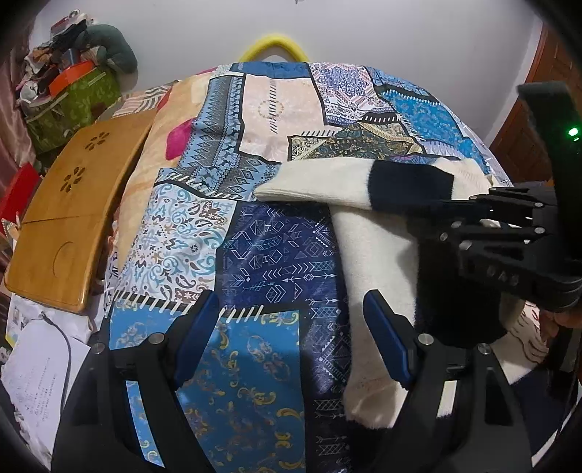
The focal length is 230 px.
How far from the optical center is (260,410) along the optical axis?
0.125 metres

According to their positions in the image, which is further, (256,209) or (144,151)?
(144,151)

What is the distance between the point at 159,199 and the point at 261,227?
0.402ft

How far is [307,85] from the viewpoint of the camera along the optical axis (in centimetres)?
44.9

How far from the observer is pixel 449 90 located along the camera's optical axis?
1129 millimetres

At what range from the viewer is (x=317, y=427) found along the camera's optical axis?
11.2 cm

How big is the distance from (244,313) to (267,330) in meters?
0.030

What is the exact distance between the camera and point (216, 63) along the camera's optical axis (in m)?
0.964

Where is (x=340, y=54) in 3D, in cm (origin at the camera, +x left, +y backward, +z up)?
(-29.5, -98.8, 108.1)

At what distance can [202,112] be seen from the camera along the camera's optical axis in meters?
0.351

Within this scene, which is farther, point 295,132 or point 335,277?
point 295,132

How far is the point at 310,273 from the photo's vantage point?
0.584 ft

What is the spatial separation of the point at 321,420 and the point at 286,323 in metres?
0.079

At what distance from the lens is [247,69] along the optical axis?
468 mm

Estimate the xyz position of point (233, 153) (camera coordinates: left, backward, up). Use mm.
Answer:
(91, -329, 130)

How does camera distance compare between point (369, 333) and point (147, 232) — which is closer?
point (369, 333)

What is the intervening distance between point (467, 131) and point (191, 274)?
0.800m
